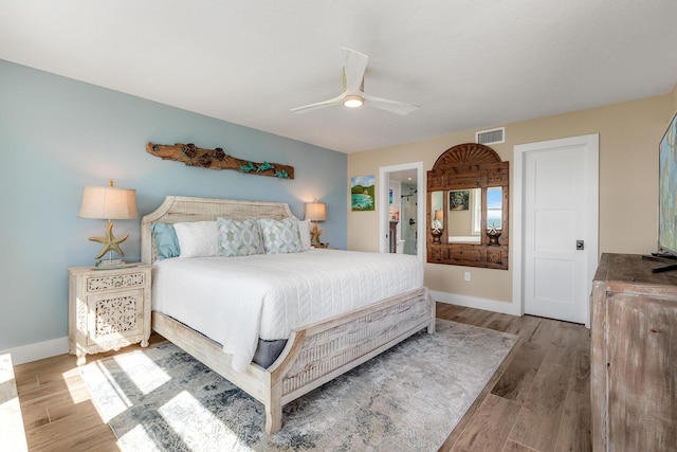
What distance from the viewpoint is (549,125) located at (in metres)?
3.66

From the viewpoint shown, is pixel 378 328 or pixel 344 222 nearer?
pixel 378 328

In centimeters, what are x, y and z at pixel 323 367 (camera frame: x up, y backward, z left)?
(-94, -203, 10)

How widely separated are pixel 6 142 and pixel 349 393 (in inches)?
131

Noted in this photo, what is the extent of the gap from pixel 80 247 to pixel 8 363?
101 cm

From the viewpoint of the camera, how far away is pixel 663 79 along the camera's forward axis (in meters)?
2.71

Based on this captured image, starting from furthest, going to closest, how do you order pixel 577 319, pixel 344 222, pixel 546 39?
1. pixel 344 222
2. pixel 577 319
3. pixel 546 39

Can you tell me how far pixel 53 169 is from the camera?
8.84 ft

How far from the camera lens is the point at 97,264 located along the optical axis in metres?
2.82

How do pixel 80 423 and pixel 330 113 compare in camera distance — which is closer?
pixel 80 423

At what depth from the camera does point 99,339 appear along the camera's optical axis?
254cm

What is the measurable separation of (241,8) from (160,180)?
7.23ft

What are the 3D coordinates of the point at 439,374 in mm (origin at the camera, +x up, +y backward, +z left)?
(-1152, -2381, -786)

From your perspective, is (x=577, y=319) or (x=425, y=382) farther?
(x=577, y=319)

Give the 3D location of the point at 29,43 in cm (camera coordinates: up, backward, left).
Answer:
(133, -224, 226)

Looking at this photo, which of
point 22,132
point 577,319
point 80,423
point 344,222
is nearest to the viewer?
point 80,423

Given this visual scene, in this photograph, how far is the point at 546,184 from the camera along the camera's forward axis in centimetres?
379

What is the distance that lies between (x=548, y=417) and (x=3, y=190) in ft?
14.0

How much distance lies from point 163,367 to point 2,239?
1.66 m

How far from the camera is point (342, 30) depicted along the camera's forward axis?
6.64ft

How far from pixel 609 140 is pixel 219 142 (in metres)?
4.46

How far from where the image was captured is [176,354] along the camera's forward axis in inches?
106

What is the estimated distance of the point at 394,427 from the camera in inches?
69.6
